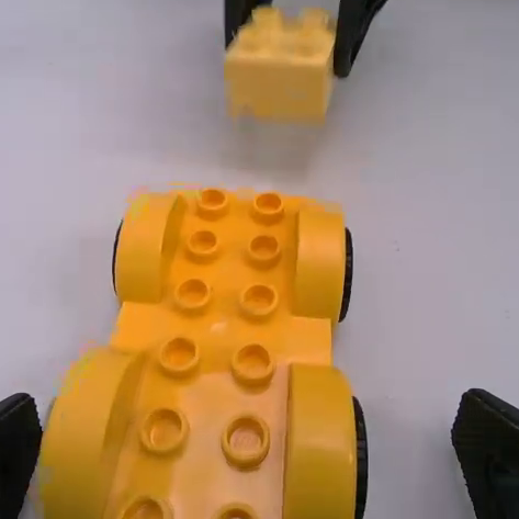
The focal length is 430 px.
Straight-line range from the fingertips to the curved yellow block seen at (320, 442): 1 inch.
